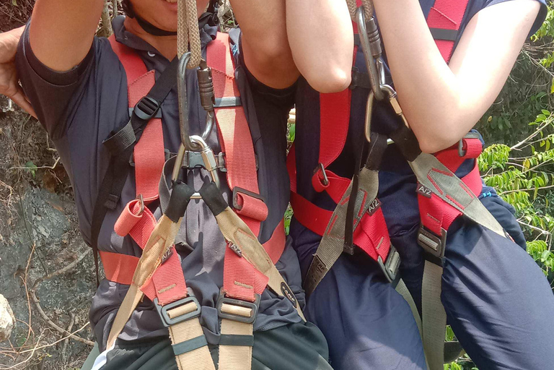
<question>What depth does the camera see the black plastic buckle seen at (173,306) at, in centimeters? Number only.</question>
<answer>84.7</answer>
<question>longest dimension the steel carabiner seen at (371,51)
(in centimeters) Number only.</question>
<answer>11.2</answer>
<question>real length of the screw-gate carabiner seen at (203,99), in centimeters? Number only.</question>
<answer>11.1</answer>
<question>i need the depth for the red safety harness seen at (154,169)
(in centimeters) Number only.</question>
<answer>91.0</answer>
